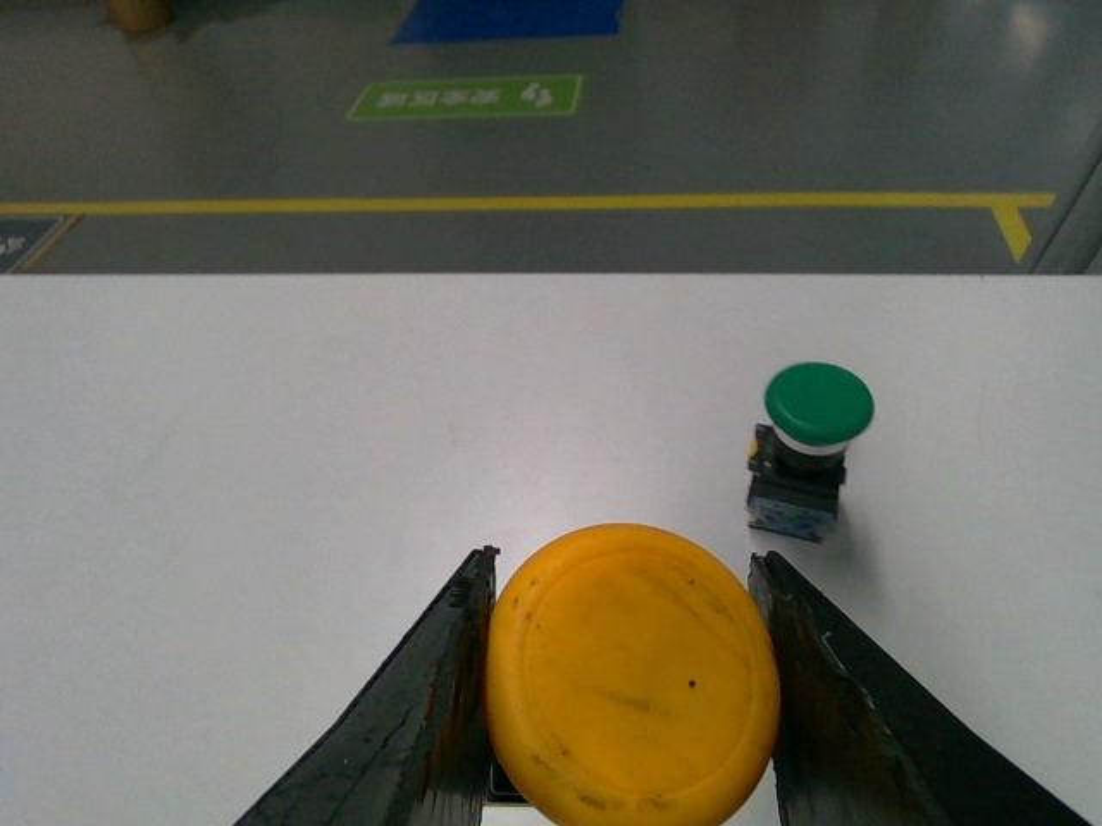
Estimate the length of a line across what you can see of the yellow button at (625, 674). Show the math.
True size ≈ 3.5 cm
Edge pixels: (486, 674), (777, 674)
Size in the image = 777 - 486 = 291 px
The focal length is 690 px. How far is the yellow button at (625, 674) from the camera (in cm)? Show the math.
Distance from the camera = focal length × true size / size in the image = 690 × 3.5 / 291 = 8.3 cm
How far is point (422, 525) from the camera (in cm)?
31.5
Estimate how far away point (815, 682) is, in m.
0.078
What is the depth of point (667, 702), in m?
0.078
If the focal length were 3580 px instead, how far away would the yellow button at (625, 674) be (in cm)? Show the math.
Distance from the camera = focal length × true size / size in the image = 3580 × 3.5 / 291 = 43.1 cm
